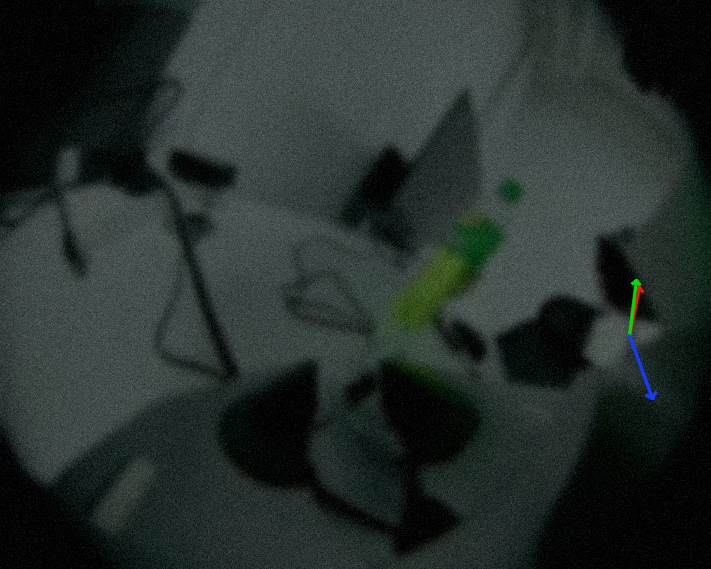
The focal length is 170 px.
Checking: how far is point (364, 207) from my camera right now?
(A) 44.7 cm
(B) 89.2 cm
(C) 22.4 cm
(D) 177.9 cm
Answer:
A
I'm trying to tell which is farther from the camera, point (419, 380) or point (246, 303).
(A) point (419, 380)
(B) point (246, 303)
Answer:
B
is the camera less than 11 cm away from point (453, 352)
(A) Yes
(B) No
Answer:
B
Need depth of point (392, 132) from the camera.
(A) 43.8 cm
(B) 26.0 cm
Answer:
A
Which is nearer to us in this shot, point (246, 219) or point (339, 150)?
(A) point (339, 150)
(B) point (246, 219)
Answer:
B
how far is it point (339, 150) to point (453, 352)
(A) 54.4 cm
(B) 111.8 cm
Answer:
A
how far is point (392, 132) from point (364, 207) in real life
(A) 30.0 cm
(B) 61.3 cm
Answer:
A
